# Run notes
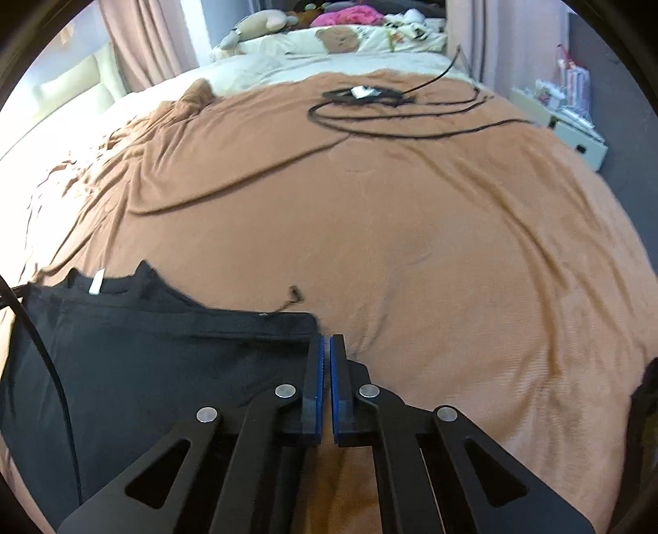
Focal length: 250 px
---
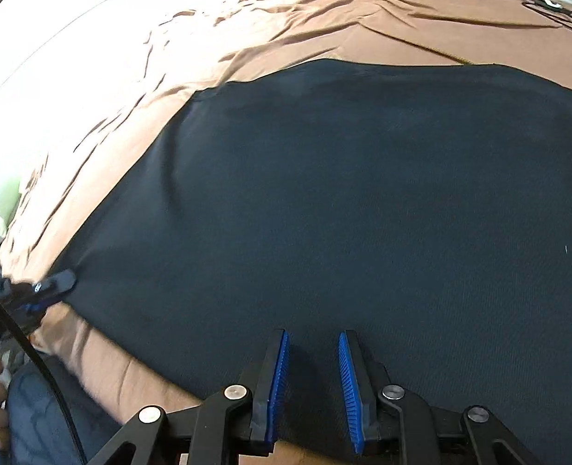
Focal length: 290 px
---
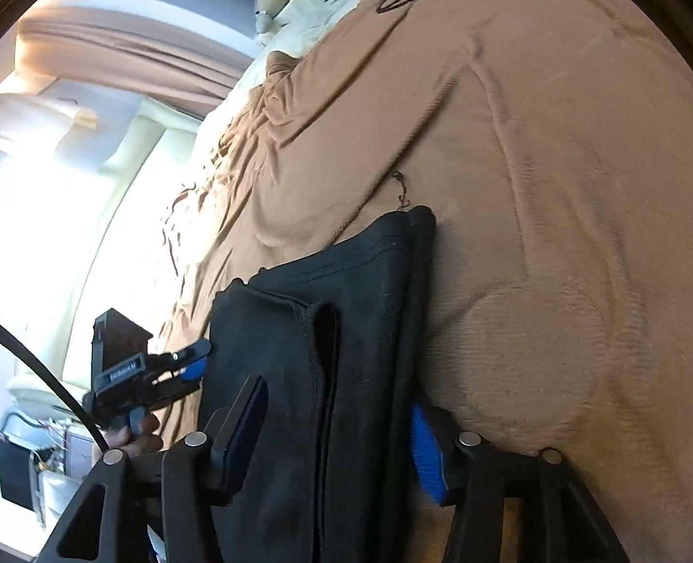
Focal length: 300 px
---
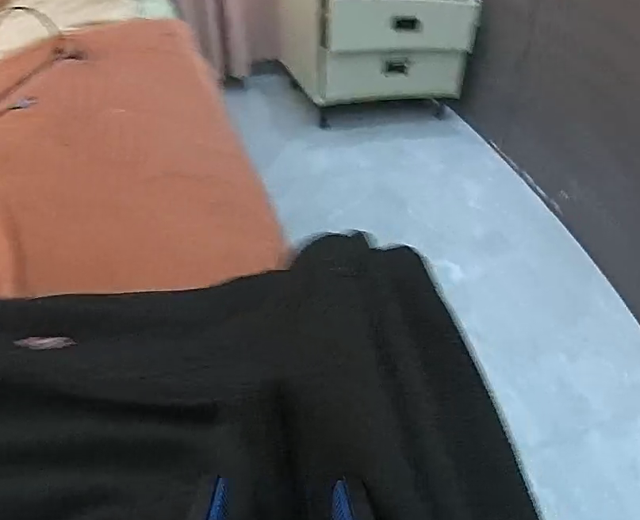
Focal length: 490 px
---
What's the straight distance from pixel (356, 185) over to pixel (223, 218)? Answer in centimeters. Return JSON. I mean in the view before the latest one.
{"value_cm": 36.3}
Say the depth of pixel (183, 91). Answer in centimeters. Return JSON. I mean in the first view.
{"value_cm": 52.0}
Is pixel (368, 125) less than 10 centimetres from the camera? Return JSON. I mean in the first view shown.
{"value": false}
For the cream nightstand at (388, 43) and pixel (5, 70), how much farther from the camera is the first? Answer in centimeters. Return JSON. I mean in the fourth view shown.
{"value_cm": 58.8}
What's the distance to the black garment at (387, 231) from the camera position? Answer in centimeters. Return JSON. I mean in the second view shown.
{"value_cm": 15.8}
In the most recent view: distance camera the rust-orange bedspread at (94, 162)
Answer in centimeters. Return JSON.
{"value_cm": 48.3}
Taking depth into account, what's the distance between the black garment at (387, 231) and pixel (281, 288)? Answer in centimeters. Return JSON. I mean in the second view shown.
{"value_cm": 6.8}
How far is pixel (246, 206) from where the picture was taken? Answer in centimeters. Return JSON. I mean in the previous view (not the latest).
{"value_cm": 38.2}
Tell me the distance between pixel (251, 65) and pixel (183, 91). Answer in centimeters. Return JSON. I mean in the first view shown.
{"value_cm": 29.2}
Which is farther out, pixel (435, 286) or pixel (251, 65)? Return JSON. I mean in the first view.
{"value": "pixel (251, 65)"}
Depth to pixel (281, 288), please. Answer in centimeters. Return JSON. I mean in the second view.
{"value_cm": 15.8}
